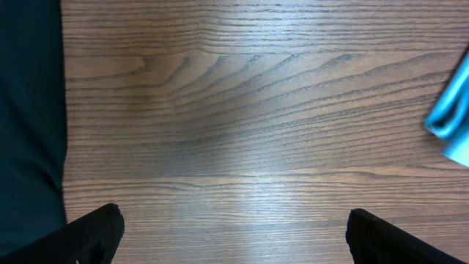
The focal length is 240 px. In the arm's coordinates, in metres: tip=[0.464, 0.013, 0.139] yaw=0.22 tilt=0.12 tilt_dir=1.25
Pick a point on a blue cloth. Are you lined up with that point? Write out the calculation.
Blue cloth: at (447, 122)
Going straight down, the gripper lands at: (225, 115)
Error right in the picture ≈ 0.229 m
Error up in the picture ≈ -0.006 m
Picture right, in the arm's axes = (cos(yaw), sin(yaw)) = (cos(0.22), sin(0.22)) = (0.976, 0.218)
Picture up, in the arm's axes = (-sin(yaw), cos(yaw)) = (-0.218, 0.976)
Move = error right × picture right + error up × picture up = 0.229 × (0.976, 0.218) + (-0.006) × (-0.218, 0.976) = (0.225, 0.044) m
New position = tip + move = (0.464, 0.013) + (0.225, 0.044) = (0.689, 0.057) m
Length of the move = √(0.225² + 0.044²) = 0.229 m
Lined up (within 0.02 m)? 0.229 ≥ 0.02, so no
